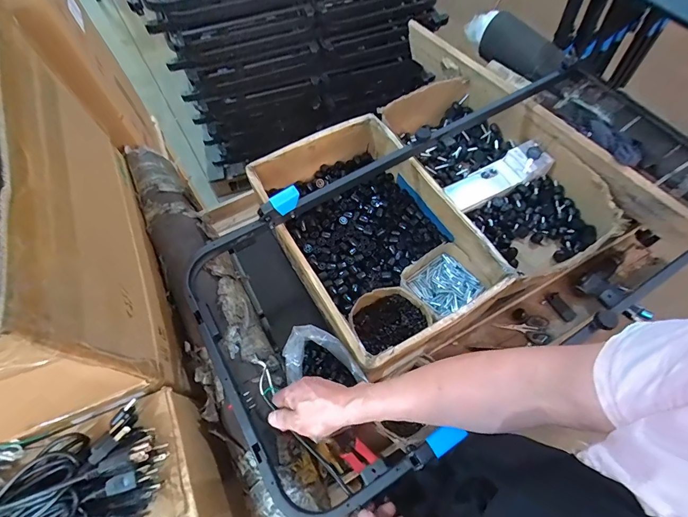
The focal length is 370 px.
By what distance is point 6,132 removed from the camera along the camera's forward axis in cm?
41.0

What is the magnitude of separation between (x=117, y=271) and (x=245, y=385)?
10.29 inches

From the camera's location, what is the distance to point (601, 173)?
818 millimetres

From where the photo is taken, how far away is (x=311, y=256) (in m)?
0.867

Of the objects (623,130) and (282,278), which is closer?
(623,130)

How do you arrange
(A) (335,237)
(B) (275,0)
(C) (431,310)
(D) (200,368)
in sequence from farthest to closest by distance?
(B) (275,0)
(A) (335,237)
(C) (431,310)
(D) (200,368)

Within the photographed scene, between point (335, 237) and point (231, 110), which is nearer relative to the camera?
point (335, 237)

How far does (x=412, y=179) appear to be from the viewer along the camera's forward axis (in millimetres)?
877

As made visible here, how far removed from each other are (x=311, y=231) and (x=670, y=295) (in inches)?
31.26

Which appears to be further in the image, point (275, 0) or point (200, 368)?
point (275, 0)

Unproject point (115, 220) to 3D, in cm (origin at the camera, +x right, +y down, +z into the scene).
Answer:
(-37.3, -6.3, 60.3)

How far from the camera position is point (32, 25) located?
59.4 centimetres

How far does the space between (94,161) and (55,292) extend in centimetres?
34.9

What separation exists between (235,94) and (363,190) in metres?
0.917

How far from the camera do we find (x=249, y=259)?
3.294ft

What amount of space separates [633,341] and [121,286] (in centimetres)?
60.7

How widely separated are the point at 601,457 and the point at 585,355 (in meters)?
0.100

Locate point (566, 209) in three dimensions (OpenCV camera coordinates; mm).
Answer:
(540, -119, 895)

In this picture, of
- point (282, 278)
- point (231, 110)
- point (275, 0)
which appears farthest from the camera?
point (231, 110)

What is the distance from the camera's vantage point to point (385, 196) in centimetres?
93.0

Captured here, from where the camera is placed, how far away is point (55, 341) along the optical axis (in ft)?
1.184

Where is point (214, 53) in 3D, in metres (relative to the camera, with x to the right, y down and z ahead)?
(-0.484, -0.766, 1.383)

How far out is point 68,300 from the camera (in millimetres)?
399
